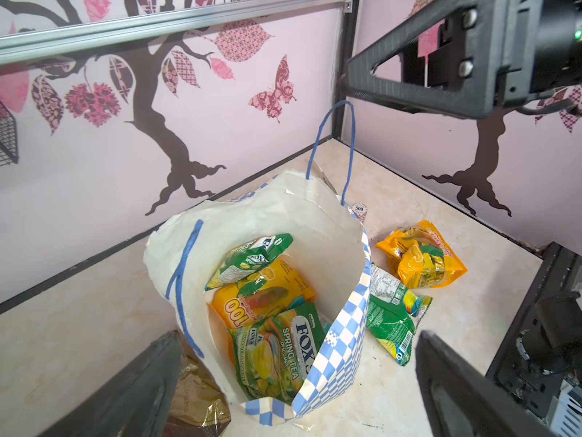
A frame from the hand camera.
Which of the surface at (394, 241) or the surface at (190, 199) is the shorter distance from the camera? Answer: surface at (394, 241)
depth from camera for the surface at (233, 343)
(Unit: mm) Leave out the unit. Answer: 428
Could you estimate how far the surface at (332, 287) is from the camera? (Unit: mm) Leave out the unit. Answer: 473
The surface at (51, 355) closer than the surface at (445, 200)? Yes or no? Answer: Yes.
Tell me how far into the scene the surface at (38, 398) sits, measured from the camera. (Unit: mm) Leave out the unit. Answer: 432
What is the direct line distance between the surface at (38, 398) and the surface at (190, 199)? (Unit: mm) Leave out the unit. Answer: 478
